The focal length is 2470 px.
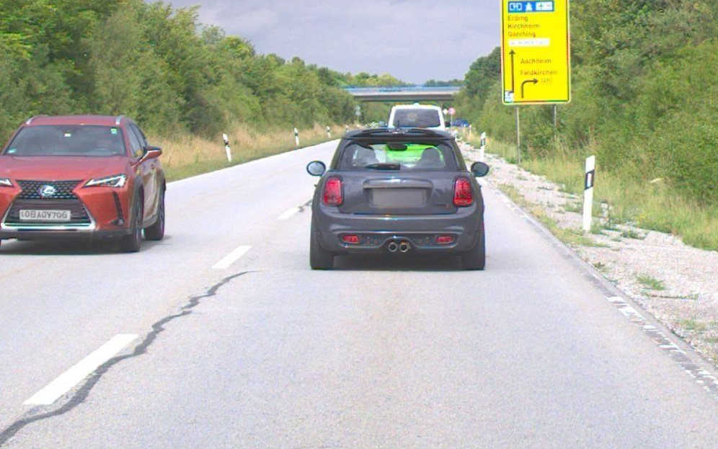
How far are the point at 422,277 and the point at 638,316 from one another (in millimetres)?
4329

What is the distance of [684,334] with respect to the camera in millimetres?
16721

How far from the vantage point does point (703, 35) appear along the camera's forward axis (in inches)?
2547

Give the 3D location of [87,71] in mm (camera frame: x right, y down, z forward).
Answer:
(-7539, -4207, 68710)

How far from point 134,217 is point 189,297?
8.17 metres

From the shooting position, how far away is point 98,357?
15194mm

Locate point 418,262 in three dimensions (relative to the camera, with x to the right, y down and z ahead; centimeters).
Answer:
(59, 37, 2452)

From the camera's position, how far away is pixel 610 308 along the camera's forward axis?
18.8m

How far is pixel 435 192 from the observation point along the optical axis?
23.3 meters

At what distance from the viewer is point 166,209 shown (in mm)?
28342

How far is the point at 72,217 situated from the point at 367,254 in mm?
4103

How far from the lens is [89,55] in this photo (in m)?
70.3

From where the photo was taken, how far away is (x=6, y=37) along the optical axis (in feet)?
176

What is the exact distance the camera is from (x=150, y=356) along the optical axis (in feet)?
49.9

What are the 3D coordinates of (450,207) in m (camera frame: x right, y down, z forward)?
(0.86, -0.15, 23.19)

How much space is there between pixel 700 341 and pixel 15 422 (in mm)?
5718

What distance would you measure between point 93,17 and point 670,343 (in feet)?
185

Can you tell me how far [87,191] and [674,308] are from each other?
10.2 m
